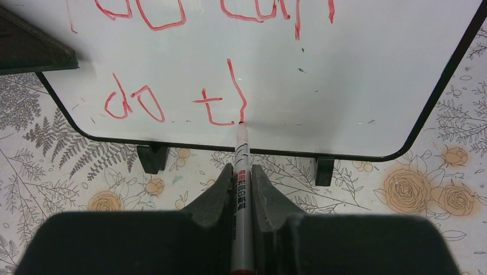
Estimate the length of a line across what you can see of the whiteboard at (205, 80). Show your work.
Real size ≈ 29.0 cm
Opposite edges: (45, 80), (441, 80)
Size in pixels = 441 − 45 = 396 px
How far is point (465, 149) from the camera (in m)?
0.225
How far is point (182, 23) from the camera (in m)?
0.154
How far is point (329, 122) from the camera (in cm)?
18.4
